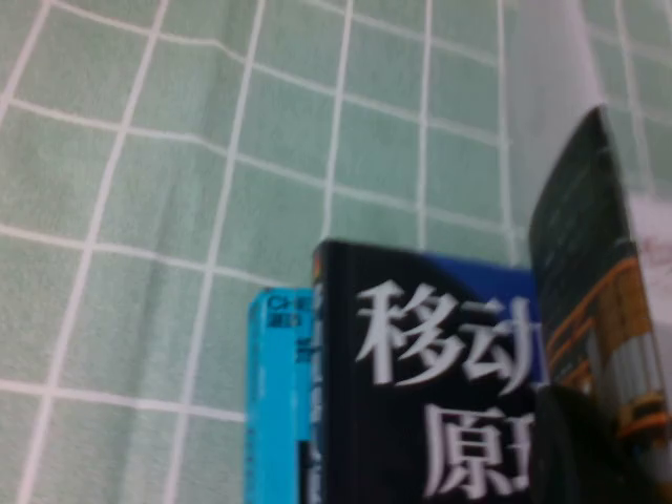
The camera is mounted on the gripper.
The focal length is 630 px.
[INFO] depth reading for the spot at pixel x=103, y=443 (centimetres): 18
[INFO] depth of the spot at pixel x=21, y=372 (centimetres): 18
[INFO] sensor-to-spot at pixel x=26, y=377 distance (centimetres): 18
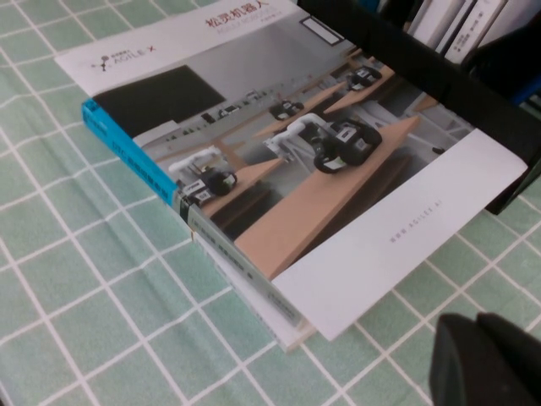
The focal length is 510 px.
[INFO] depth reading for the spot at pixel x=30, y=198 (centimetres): 34
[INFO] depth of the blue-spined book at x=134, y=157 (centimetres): 32
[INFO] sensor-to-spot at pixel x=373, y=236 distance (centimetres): 29
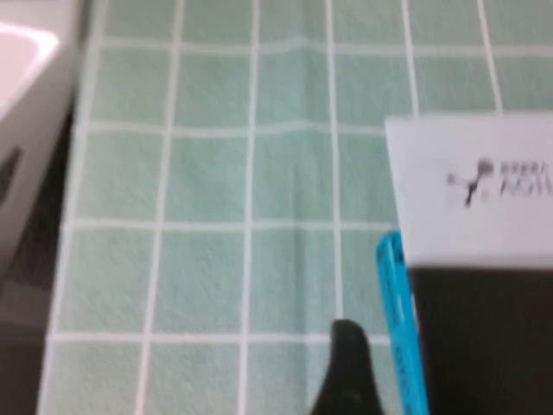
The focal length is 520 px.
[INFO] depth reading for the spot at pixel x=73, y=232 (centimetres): 22
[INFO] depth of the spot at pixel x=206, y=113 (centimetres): 24
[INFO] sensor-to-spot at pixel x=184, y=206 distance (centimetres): 23
